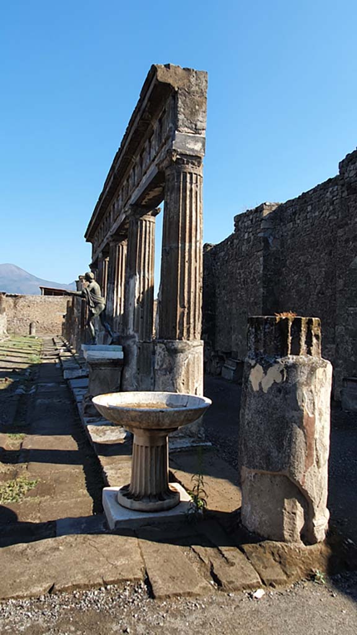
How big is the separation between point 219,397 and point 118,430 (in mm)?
4586

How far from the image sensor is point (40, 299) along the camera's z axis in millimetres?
37688

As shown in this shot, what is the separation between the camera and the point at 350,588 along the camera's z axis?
2619mm

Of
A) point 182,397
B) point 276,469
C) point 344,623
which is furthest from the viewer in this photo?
point 182,397

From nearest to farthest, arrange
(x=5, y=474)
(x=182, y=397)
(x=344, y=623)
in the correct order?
(x=344, y=623), (x=182, y=397), (x=5, y=474)

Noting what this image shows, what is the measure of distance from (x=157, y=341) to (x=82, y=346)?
261cm

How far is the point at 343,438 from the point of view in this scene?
670cm

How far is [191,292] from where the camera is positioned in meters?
5.59

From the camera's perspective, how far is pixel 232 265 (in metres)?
14.0

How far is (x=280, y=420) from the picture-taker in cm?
293

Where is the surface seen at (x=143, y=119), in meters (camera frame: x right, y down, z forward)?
(-0.52, -2.93, 6.46)

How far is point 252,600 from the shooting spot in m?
2.44

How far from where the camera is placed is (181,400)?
4160 mm

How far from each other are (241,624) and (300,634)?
0.29 meters

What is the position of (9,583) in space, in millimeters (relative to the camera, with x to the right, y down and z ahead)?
(-962, 1516, 2488)

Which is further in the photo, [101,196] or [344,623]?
[101,196]

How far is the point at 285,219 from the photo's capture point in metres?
11.6

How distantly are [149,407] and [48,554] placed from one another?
1536 mm

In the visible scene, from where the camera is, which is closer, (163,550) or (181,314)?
(163,550)

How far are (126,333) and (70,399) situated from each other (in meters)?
2.64

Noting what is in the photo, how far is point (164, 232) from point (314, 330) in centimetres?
313

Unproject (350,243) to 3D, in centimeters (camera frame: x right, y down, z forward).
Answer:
(351, -151, 891)
